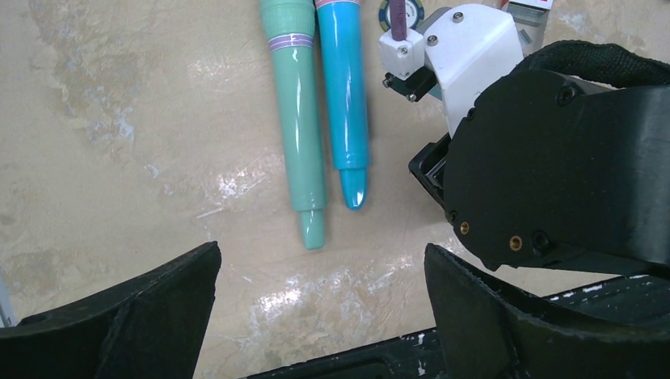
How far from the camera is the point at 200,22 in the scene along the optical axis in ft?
1.014

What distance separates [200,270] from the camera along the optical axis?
0.125 m

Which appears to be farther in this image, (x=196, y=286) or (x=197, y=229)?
(x=197, y=229)

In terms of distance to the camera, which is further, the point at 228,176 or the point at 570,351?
the point at 228,176

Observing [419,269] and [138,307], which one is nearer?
[138,307]

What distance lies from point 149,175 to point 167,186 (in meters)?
0.019

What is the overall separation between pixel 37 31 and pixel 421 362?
0.460 metres

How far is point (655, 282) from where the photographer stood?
1.034 ft

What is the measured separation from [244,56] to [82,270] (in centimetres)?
24.8

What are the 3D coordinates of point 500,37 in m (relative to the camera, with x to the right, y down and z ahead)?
(0.083, -0.076, 0.171)

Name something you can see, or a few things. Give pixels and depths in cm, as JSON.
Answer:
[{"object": "green pen", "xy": [295, 117], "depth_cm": 28.1}, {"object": "blue pen", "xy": [344, 94], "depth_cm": 28.0}]

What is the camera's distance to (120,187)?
0.319 metres

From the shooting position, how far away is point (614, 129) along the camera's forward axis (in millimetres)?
87

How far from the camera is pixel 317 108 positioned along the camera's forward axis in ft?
0.952

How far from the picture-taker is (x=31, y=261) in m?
0.324

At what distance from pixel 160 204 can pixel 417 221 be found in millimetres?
236

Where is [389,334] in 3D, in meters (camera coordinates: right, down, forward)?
(0.052, 0.138, 0.325)

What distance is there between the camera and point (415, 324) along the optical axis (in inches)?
12.74
